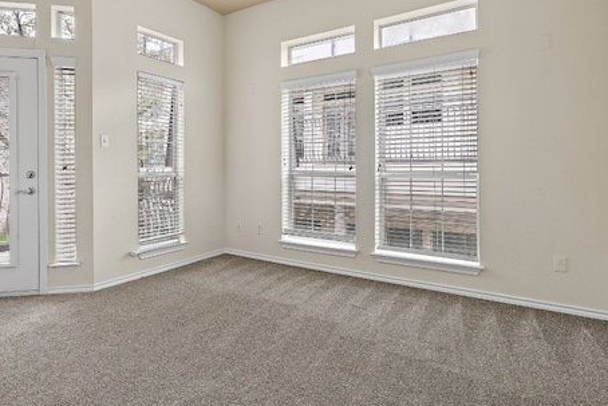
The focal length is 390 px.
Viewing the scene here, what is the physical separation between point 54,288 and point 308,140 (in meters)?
2.99

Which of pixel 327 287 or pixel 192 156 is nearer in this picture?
pixel 327 287

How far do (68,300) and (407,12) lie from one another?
13.5 feet

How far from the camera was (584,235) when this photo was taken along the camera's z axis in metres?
3.14

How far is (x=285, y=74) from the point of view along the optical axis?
450cm

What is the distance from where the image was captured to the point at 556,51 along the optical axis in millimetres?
3089

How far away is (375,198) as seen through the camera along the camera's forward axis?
4.05 m

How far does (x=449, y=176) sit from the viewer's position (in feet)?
12.0

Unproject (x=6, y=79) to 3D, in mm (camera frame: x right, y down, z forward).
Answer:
(-2725, -1126, 3272)

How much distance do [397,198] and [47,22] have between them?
12.3 feet

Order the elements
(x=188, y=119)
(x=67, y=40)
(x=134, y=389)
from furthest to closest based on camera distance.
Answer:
(x=188, y=119), (x=67, y=40), (x=134, y=389)

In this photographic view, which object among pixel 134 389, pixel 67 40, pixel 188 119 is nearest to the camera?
pixel 134 389

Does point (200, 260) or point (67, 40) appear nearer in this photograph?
point (67, 40)

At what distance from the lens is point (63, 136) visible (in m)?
3.46

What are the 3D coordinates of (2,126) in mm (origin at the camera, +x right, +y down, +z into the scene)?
(-2763, -699, 3307)

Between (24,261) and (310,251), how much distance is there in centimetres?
284

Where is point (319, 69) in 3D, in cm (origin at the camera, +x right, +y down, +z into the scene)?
(17, -152, 426)

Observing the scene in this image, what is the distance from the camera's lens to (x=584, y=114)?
120 inches

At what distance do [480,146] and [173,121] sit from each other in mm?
3256

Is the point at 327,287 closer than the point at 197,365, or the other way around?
the point at 197,365

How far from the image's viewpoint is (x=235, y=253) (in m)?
5.11

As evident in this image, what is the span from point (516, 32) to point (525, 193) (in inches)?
52.5

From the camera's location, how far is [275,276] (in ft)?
13.8
